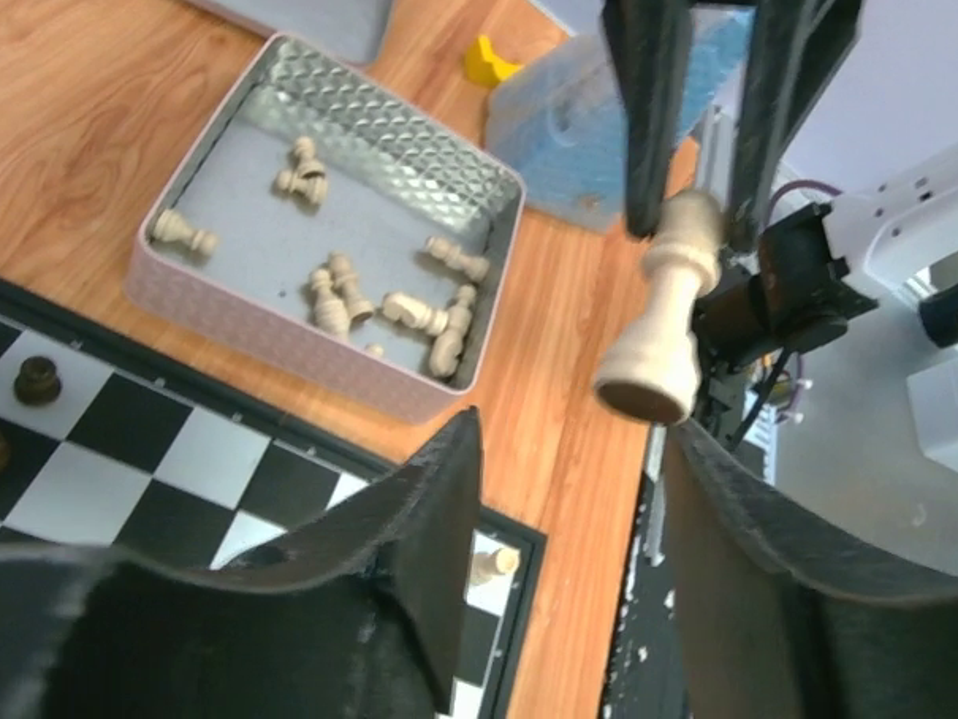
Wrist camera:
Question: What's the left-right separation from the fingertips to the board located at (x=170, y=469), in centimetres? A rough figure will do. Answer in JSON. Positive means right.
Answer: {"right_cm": -18}

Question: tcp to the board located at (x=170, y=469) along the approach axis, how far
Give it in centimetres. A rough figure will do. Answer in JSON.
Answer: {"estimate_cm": 6}

